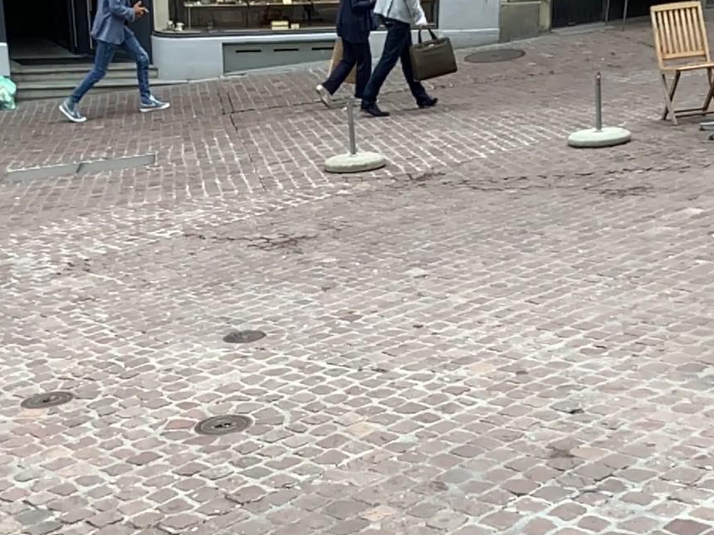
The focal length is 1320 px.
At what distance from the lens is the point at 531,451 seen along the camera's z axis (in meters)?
3.97

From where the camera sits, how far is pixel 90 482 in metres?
4.10

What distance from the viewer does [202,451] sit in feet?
14.0

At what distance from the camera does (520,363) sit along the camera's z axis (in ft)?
15.8

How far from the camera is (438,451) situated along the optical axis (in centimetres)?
406
